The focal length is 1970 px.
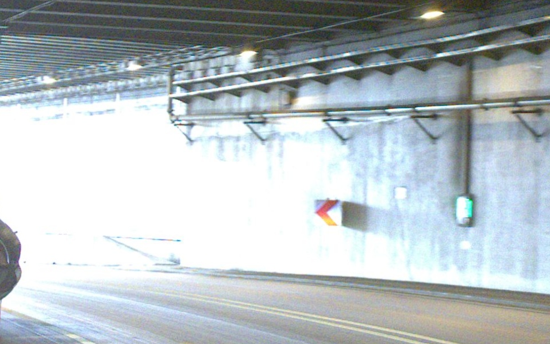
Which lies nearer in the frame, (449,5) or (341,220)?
(449,5)

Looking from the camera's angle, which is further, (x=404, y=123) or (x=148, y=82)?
(x=148, y=82)

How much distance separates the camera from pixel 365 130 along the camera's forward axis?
3868 centimetres

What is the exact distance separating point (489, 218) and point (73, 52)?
1574 cm

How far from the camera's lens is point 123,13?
1404 inches

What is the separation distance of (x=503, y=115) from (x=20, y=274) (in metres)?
14.7

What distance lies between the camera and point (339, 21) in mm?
37035

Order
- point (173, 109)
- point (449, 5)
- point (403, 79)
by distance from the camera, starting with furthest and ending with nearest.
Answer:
point (173, 109)
point (403, 79)
point (449, 5)

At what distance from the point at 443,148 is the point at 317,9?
343 cm

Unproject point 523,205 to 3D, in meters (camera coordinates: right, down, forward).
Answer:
(4.06, 0.55, 32.39)

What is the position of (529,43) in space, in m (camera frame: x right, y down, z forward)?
(4.04, -2.03, 31.58)

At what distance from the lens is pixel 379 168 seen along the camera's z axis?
38072 millimetres

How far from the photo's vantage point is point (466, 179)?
34.5m

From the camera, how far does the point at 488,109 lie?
3306 cm

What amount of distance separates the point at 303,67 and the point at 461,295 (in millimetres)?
10975

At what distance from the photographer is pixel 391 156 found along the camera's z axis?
37.6 metres

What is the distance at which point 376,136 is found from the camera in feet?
125

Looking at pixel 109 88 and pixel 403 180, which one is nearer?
pixel 403 180

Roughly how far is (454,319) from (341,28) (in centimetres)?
1260

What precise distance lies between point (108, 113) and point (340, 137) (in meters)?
17.4

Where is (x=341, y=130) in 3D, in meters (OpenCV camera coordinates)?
(1.34, -0.84, 39.81)

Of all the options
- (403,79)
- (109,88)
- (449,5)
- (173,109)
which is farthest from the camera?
(109,88)

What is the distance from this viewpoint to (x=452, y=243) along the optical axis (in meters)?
34.9
